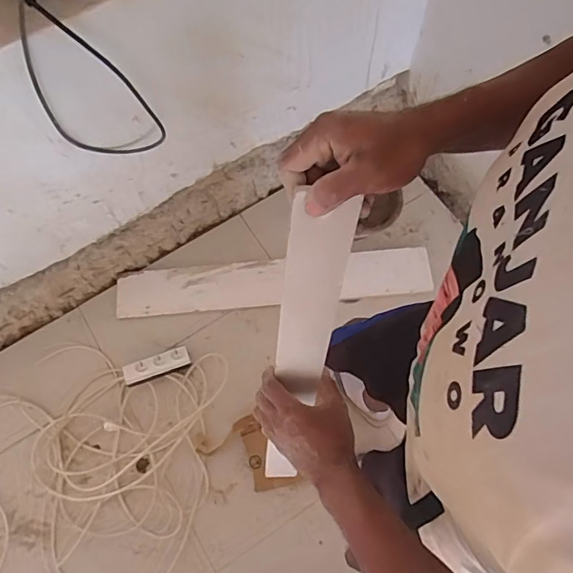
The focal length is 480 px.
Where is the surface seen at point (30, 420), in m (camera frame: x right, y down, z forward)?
(-0.767, 0.401, 1.453)

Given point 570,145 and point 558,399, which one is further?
point 570,145

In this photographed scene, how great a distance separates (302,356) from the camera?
542 millimetres

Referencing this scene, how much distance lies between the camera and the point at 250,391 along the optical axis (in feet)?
4.827

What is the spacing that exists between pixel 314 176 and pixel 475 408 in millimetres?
217

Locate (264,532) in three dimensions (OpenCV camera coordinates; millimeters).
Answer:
(-62, 689, 1361)

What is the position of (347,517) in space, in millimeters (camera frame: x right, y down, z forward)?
(59, 222, 466)

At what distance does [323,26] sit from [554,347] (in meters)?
1.183

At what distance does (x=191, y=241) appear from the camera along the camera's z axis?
1651 millimetres

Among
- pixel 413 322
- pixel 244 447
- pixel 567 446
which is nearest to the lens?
pixel 567 446

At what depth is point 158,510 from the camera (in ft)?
4.416

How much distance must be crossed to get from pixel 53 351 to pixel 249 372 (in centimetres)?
63.9

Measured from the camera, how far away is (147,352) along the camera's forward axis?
1.528 m

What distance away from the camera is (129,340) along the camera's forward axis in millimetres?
1525

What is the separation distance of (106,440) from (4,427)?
307mm

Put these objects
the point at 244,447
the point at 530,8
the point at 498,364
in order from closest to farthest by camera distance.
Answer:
the point at 498,364, the point at 530,8, the point at 244,447

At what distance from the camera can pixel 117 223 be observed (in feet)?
4.531

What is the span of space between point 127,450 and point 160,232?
0.669 metres

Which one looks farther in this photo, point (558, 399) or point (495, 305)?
point (495, 305)

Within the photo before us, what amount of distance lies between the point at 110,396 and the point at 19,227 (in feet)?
1.838

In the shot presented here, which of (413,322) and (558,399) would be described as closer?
(558,399)

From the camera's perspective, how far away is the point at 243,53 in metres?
1.107

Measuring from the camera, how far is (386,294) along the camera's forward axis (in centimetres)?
157.2
